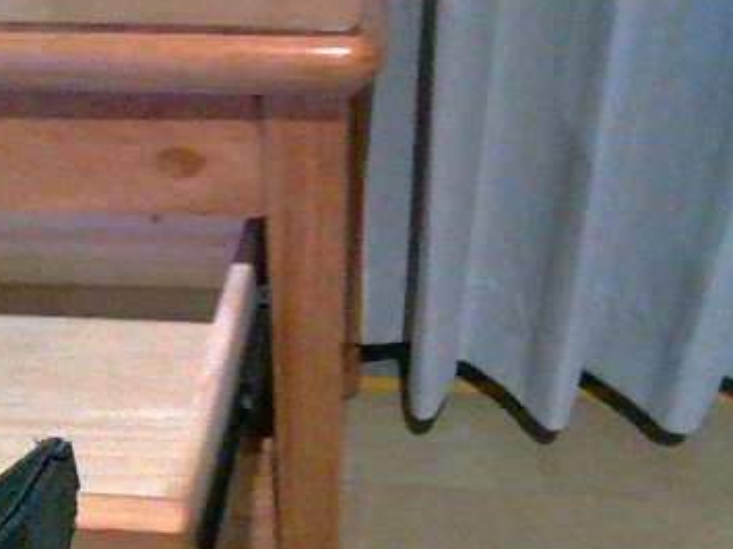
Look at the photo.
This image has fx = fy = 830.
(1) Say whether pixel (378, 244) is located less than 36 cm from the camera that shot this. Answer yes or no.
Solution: no
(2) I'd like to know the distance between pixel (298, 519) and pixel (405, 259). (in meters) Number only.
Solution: 0.416
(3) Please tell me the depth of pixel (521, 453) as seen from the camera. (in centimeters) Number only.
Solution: 89.0
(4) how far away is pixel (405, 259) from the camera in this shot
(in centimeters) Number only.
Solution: 86.7
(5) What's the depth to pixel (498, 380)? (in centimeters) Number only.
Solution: 91.8
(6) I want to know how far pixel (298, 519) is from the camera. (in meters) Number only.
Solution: 0.493
